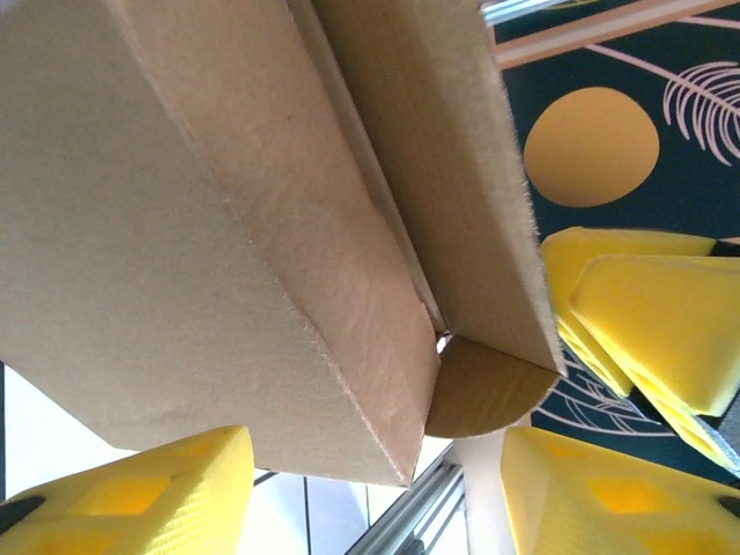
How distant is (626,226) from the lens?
2.130 feet

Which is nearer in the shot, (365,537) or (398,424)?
(398,424)

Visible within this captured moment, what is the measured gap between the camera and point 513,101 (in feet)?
2.36

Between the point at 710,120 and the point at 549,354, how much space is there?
0.67m

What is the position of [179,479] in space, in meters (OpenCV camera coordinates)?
(-0.029, 0.030, 0.069)

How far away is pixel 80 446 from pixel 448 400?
0.537 ft

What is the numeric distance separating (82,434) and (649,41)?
80.3 centimetres

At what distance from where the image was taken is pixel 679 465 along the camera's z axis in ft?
1.99

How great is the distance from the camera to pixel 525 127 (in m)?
0.71

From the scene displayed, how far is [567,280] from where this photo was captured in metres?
0.13

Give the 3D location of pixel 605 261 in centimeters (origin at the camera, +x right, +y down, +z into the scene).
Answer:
(5.7, -0.4, 10.9)

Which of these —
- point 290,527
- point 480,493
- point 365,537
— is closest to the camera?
point 290,527

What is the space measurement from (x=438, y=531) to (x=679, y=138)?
2.070ft

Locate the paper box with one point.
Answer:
(208, 231)

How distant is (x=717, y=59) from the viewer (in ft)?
2.02

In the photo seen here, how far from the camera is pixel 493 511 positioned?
2.309 ft

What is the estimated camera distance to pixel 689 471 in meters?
0.60

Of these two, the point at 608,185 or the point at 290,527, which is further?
the point at 608,185
